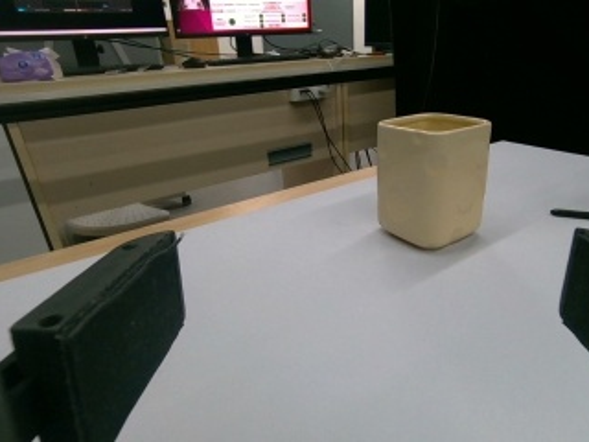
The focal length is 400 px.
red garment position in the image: Red garment not found.
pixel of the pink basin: Pink basin not visible.
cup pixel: (435, 181)
